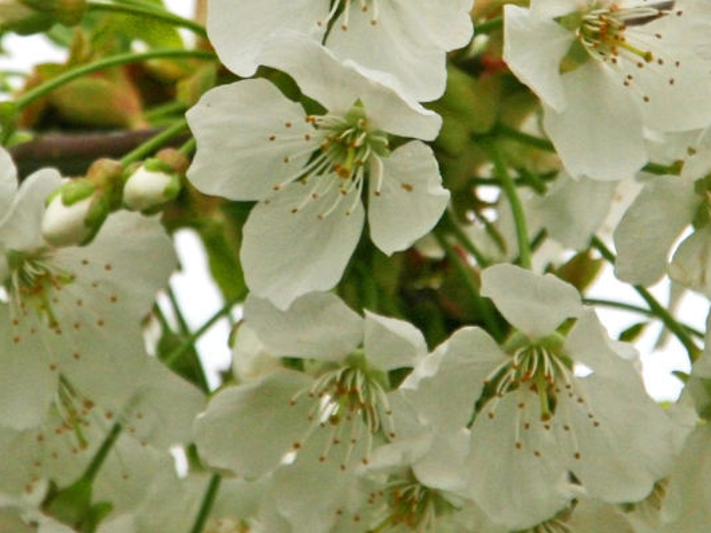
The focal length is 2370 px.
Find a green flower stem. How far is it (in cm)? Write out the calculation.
Location: (103, 66)
Edges: (7, 105), (213, 52)
Size in pixels = √((213 - 7)² + (105 - 52)²) = 213 px
True size ≈ 2.2 cm
Distance from the camera = focal length × true size / size in pixels = 2370 × 2.2 / 213 = 24.5 cm
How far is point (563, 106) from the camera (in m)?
0.23
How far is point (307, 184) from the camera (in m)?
0.23
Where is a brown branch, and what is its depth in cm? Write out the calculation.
Location: (76, 149)
Edges: (14, 160), (157, 131)
Size in pixels = √((157 - 14)² + (160 - 131)²) = 146 px
True size ≈ 1.6 cm
Distance from the camera = focal length × true size / size in pixels = 2370 × 1.6 / 146 = 26.0 cm
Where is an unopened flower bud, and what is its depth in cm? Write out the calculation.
Location: (82, 205)
Edges: (48, 241), (119, 165)
Size in pixels = √((119 - 48)² + (241 - 165)²) = 104 px
True size ≈ 1.0 cm
Distance from the camera = focal length × true size / size in pixels = 2370 × 1.0 / 104 = 22.8 cm
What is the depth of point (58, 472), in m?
0.26
